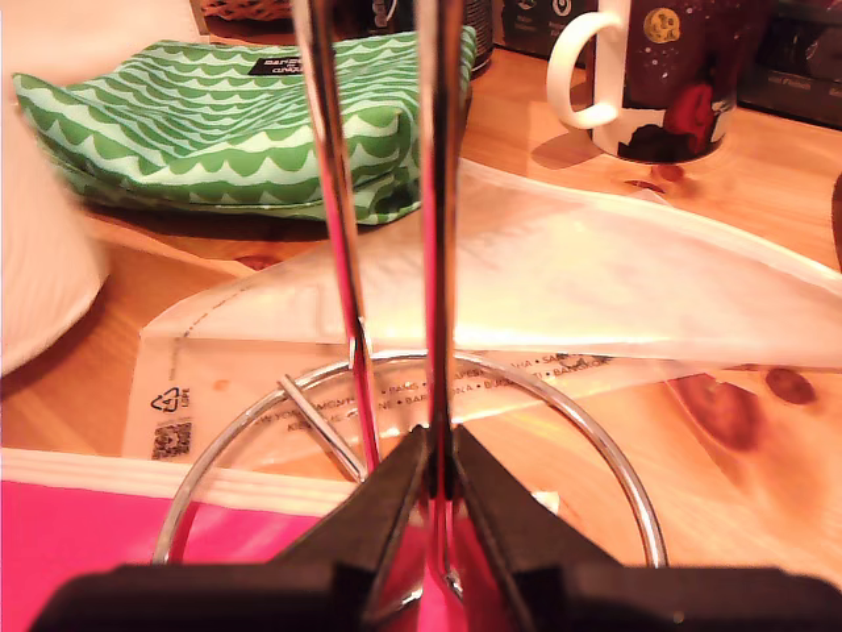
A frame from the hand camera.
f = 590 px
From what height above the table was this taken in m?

0.161 meters

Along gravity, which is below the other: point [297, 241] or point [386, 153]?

Point [297, 241]

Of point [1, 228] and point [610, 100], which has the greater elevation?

Point [1, 228]

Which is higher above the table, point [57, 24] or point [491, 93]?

Point [57, 24]

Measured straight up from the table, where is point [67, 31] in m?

0.044 meters

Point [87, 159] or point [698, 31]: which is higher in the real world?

Point [698, 31]

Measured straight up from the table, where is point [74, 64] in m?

0.026 meters

